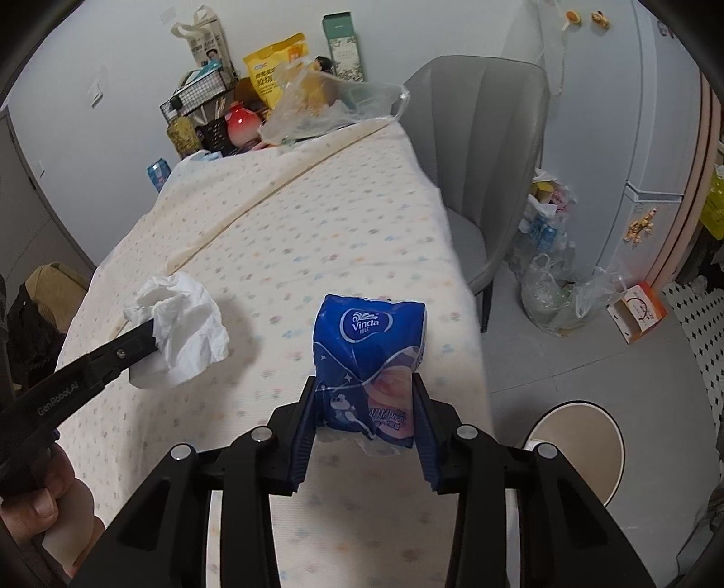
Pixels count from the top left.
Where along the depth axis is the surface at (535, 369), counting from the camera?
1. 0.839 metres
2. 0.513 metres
1
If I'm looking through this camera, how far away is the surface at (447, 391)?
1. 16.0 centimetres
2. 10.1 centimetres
1
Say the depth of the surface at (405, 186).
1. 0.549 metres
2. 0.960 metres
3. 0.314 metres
3
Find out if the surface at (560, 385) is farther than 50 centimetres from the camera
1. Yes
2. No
1
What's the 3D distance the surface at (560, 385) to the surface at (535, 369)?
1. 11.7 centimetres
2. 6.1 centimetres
1
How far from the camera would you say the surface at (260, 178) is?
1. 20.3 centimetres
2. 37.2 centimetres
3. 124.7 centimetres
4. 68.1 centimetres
2
